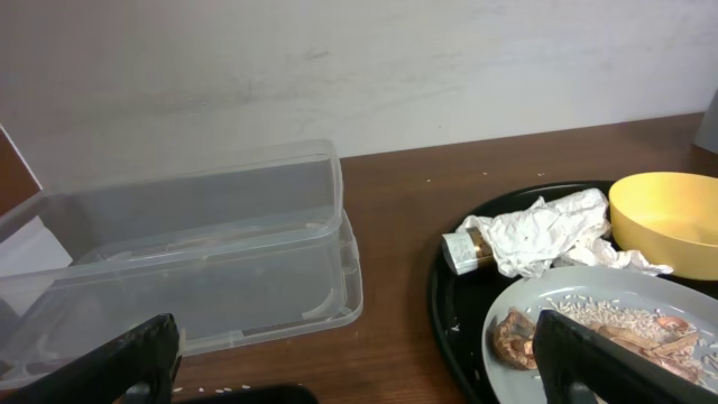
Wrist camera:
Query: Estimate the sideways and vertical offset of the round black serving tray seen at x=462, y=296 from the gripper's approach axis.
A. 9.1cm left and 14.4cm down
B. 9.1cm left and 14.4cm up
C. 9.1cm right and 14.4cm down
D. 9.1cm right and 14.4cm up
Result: C
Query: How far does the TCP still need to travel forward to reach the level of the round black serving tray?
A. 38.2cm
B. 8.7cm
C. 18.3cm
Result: C
